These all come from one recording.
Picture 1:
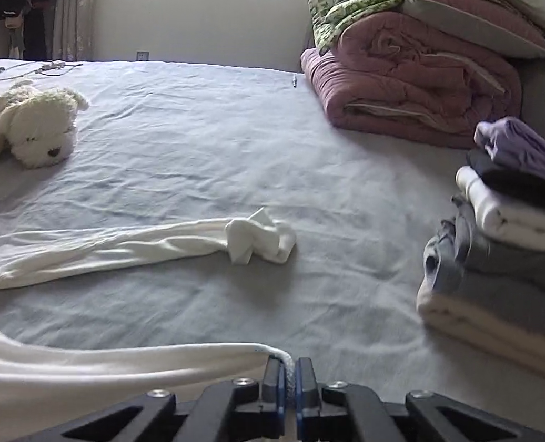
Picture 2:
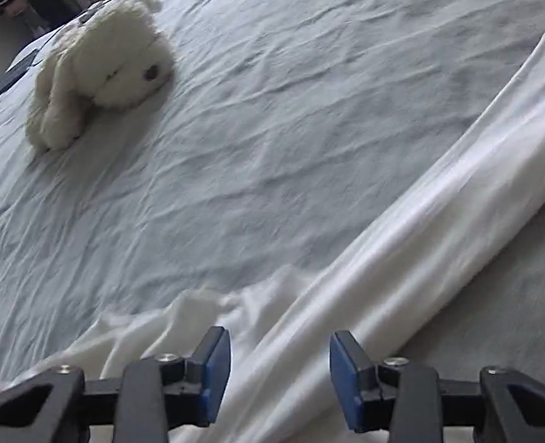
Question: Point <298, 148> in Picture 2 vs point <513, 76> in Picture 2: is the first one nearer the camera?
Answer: Nope.

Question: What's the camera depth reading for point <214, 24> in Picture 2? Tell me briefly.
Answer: That's 22.6 inches.

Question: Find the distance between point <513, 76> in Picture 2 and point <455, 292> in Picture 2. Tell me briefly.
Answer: Close to 6.2 inches.

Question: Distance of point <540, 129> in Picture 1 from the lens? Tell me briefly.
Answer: 30.2 inches or so.

